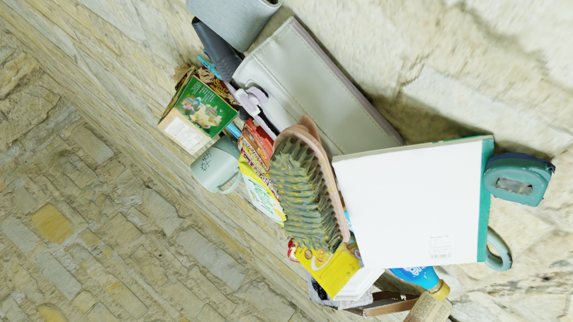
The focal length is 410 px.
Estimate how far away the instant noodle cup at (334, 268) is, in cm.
67.4
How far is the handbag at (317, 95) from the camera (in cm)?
50.2
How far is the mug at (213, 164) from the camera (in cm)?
87.5
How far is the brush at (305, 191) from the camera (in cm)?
43.3
